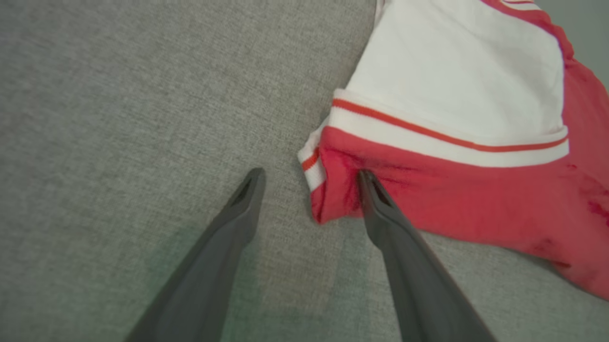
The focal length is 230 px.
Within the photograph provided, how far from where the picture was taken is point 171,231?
8.2 centimetres

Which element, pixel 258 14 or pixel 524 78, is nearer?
pixel 258 14

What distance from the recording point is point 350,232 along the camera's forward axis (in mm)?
102

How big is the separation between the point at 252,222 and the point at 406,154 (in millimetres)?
71

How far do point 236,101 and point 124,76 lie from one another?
4.3cm

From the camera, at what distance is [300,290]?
92 mm

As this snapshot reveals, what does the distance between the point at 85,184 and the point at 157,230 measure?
29 millimetres

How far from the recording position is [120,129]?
0.273ft

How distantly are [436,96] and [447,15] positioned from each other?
2.52 inches

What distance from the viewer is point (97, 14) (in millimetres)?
89

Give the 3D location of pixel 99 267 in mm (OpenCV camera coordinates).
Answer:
(-69, 36, 74)

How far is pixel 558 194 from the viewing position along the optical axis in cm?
13.0

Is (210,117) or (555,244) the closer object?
(210,117)

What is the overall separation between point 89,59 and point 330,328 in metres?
0.143

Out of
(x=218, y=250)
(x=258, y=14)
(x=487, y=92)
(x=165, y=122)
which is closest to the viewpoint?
(x=218, y=250)

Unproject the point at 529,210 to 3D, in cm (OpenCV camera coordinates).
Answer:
(12.3, 2.7, 12.1)

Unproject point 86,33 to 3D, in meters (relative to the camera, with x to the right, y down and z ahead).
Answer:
(-0.085, -0.051, 0.086)

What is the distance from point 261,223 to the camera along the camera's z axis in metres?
0.092

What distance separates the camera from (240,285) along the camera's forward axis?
0.283 ft

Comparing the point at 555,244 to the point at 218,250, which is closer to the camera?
the point at 218,250

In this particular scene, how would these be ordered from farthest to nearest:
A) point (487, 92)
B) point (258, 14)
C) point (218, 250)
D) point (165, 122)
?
point (487, 92) → point (258, 14) → point (165, 122) → point (218, 250)

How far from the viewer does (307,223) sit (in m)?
0.097

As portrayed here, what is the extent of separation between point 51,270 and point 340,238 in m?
0.103
